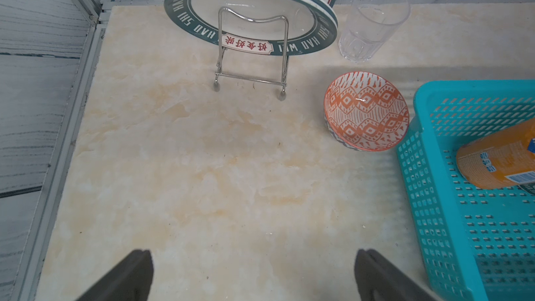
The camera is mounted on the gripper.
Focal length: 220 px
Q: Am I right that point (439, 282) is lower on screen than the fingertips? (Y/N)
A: Y.
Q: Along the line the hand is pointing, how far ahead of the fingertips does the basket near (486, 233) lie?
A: 145 mm along the approach axis.
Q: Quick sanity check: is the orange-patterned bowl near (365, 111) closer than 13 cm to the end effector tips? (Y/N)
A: N
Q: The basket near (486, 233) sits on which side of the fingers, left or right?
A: My answer: right.
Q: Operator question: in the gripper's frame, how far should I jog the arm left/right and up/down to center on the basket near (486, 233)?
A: To line the gripper up with the basket near (486, 233) in its own frame, it should move 325 mm right and 163 mm down.
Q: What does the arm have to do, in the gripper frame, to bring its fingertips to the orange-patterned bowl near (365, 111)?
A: It's 187 mm right, 45 mm down and 262 mm forward in the gripper's frame.
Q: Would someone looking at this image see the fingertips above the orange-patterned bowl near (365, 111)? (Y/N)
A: N.
